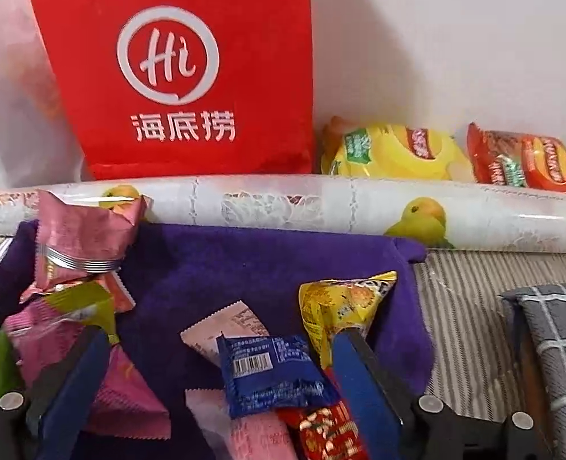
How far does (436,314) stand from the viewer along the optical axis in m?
0.256

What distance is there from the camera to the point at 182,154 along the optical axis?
30.3cm

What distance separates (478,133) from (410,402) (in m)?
0.395

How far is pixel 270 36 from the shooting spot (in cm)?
22.9

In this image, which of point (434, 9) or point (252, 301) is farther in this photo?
point (434, 9)

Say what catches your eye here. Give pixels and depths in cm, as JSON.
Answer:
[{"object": "red packet", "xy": [329, 438], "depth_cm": 16.2}, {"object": "pale pink packet", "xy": [255, 450], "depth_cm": 15.8}, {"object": "purple cloth", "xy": [243, 273], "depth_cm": 26.9}, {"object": "rolled fruit-print sheet", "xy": [329, 204], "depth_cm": 26.6}, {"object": "yellow packet", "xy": [340, 307], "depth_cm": 19.4}, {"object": "blue packet", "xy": [266, 375], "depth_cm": 17.7}]

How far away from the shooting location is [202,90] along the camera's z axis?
25.8 centimetres

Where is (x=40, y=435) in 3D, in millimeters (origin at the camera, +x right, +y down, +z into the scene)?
(-51, 45, 53)

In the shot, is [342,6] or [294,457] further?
[342,6]

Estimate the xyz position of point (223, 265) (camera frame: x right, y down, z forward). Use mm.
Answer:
(-47, 28, 271)

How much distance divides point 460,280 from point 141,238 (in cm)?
27.7

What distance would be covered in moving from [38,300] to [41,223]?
0.065 meters

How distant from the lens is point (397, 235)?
0.266m

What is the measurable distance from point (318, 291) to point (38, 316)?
6.69 inches

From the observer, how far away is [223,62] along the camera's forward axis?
24.2 cm

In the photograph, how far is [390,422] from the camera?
7.2 cm

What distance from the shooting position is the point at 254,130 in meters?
0.283

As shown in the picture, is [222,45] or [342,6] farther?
[342,6]
